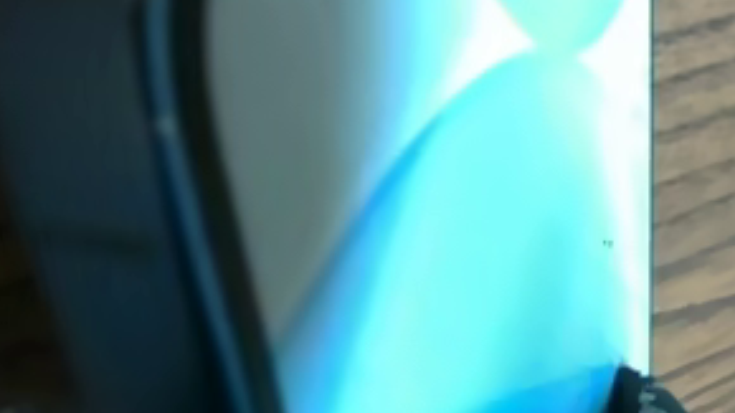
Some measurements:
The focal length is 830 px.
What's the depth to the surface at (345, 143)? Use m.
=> Roughly 0.062 m from the viewpoint.
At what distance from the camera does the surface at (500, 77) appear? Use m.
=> Roughly 0.072 m from the viewpoint.
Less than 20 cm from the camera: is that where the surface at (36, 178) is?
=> yes
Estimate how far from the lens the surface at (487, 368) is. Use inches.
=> Looks like 3.0 in.
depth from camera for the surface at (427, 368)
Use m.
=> Close to 0.070 m.
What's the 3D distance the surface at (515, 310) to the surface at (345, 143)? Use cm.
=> That's roughly 2.6 cm.
